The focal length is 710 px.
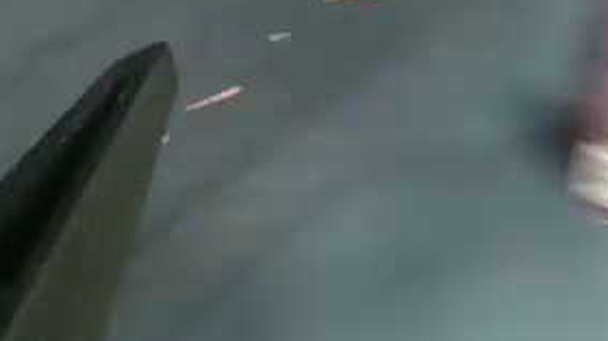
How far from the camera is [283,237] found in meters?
0.310

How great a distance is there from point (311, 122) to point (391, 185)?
5.3cm

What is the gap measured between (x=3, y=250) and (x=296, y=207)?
0.223 metres

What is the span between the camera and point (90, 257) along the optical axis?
0.096 meters

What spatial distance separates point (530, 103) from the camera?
0.333m

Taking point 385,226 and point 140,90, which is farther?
point 385,226

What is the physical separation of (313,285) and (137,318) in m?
0.067

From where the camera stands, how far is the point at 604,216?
290 millimetres

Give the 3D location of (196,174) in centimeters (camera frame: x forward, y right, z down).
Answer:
(25.8, -3.7, 0.1)

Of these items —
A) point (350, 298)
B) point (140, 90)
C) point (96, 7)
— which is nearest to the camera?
point (140, 90)

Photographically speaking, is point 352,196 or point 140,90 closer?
point 140,90

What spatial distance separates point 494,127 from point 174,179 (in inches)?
6.07

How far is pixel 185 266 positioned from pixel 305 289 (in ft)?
0.157

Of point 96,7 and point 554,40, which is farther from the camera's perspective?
point 554,40

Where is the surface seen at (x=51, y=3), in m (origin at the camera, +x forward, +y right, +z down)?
(0.188, -0.064, -0.043)

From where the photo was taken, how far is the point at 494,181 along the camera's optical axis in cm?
30.9

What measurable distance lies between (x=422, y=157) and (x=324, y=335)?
0.094 m

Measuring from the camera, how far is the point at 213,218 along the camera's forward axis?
0.277 metres

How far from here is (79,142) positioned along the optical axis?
10.2cm

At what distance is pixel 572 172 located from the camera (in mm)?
305

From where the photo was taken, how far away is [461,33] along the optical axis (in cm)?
32.5

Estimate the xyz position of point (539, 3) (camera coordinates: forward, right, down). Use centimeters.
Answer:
(36.8, 12.8, -9.0)

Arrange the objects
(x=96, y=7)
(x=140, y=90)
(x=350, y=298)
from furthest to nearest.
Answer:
(x=350, y=298), (x=96, y=7), (x=140, y=90)
